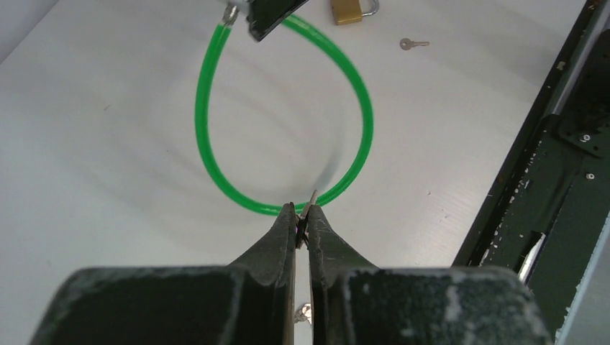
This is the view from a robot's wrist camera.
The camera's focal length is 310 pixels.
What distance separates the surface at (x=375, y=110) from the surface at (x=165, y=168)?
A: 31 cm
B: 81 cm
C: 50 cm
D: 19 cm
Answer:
A
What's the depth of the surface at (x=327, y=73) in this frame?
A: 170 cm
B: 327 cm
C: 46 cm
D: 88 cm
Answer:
C
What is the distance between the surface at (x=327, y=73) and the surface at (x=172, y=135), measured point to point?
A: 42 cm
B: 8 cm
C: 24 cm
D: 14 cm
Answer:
C
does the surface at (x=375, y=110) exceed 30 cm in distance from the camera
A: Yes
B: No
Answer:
A
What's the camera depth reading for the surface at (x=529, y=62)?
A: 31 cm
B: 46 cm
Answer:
B
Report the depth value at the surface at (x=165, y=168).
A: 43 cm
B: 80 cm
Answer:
A
